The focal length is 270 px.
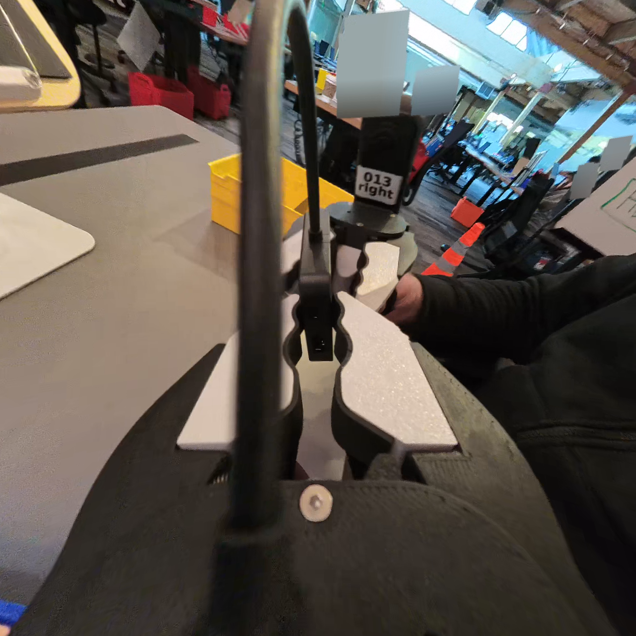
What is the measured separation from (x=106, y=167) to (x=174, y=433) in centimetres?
63.5

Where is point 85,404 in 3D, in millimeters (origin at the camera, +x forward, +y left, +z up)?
(247, 215, -80)

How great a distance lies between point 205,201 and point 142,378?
403 millimetres

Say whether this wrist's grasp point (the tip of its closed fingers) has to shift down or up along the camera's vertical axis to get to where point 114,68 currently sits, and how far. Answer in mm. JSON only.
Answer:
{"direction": "up", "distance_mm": 2614}

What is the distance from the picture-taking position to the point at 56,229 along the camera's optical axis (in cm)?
35.8

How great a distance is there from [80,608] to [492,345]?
460mm

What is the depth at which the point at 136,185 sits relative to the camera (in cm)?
49.3

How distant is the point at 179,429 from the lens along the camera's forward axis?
0.215 feet

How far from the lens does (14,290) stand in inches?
11.25

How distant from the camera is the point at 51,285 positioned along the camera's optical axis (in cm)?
30.9

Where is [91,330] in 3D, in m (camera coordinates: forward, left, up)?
(0.292, 0.247, -0.014)

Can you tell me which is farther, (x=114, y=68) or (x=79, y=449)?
(x=114, y=68)

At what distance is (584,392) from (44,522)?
1.493 feet

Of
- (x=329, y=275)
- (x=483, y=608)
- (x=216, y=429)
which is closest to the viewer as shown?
(x=483, y=608)

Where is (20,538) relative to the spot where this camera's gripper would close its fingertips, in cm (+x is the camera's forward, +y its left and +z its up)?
(4.0, 20.5, -16.2)

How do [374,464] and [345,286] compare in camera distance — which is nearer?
[374,464]

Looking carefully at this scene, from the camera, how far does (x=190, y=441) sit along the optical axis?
63 millimetres

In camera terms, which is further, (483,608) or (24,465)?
(24,465)

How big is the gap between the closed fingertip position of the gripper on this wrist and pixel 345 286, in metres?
0.087

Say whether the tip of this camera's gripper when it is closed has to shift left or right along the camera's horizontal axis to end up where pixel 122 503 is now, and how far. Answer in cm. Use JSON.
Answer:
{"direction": "left", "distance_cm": 3.9}

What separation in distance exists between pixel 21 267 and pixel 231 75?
4562 millimetres

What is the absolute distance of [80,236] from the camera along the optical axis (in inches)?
14.41

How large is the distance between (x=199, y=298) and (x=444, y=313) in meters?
0.342

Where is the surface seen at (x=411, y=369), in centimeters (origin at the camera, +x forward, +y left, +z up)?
(8.3, -2.9, -1.6)

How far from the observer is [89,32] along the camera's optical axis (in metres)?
3.128

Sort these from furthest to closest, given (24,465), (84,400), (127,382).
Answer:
(127,382), (84,400), (24,465)

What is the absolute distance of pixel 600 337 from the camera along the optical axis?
275 millimetres
